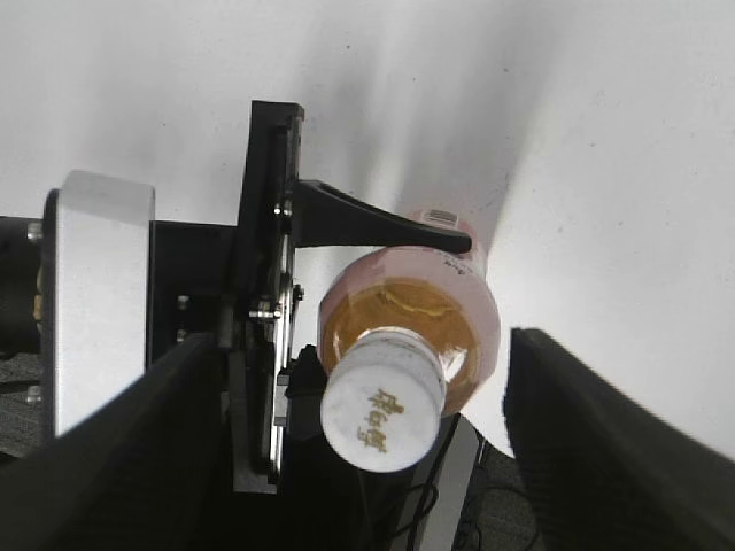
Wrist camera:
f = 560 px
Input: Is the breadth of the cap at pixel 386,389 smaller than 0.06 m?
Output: yes
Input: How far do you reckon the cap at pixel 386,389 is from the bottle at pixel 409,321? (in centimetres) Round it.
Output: 4 cm or so.
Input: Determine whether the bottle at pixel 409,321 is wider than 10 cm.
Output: no
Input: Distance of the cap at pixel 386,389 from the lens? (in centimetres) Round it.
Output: 13 cm from the camera.
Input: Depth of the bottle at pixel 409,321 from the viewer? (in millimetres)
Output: 169 mm, roughly.
